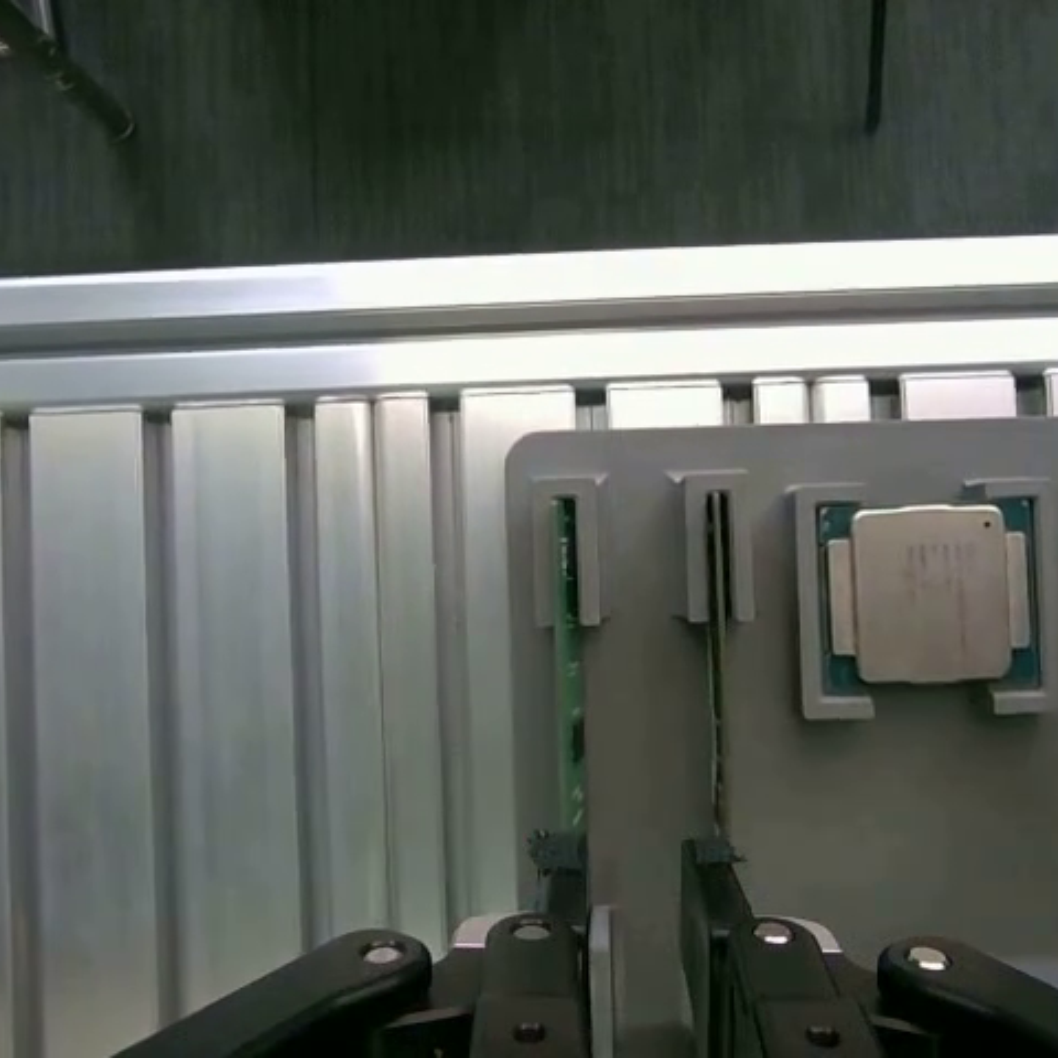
**Question:** I'm about to grab the square silver processor chip located at <929, 563>. How wide is it?
**Answer:** 3.8 cm

